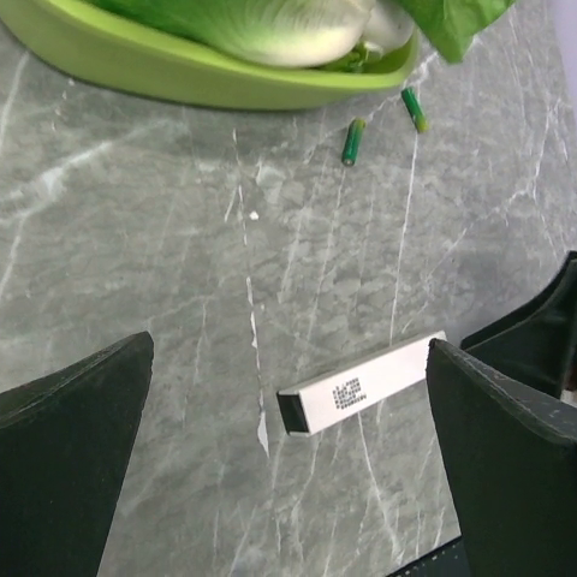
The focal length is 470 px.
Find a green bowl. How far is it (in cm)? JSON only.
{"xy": [101, 48], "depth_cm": 21.2}
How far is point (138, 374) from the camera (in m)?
0.138
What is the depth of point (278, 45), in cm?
22.8
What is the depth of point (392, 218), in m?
0.401
